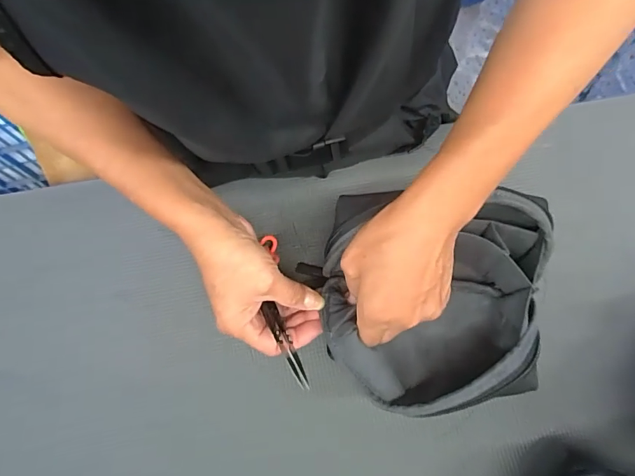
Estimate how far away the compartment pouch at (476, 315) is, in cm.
30.7
